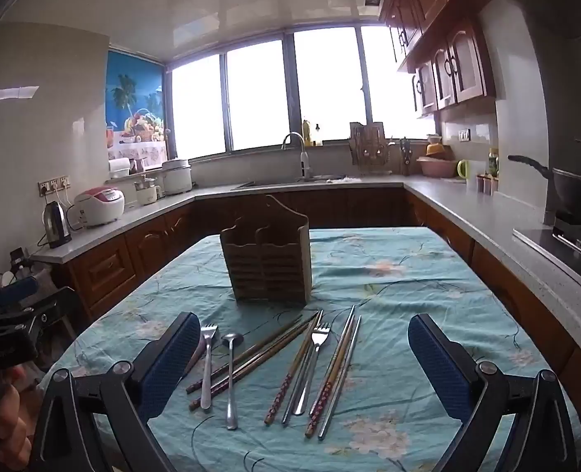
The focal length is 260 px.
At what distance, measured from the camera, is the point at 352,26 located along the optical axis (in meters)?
1.685

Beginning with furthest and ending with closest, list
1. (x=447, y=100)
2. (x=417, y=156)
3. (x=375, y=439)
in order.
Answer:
(x=417, y=156)
(x=447, y=100)
(x=375, y=439)

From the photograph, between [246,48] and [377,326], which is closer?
[377,326]

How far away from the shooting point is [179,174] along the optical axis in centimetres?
199.2

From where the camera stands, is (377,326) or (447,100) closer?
(377,326)

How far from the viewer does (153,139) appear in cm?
209.8

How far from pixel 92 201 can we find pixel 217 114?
155.7cm

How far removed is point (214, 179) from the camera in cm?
227.4

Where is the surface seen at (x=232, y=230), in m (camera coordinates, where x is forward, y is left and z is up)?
(0.462, 0.107, 0.011)

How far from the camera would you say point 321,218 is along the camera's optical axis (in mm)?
1606

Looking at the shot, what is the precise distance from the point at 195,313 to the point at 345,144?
6.095 feet

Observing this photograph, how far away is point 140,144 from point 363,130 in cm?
191.4

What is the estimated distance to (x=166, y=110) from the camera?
2216 mm

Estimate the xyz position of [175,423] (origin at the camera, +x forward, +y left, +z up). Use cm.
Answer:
(21.0, 13.5, -21.1)

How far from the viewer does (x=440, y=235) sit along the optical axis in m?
0.847

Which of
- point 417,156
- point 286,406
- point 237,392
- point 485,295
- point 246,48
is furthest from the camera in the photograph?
point 246,48

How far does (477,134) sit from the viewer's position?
123.1 centimetres

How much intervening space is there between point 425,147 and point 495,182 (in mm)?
974

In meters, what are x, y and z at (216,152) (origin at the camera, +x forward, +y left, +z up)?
(2.338, 0.732, 0.816)

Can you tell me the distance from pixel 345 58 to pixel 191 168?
5.816ft

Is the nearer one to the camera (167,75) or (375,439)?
(375,439)

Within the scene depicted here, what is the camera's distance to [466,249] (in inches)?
24.60

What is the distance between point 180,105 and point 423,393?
286.8cm
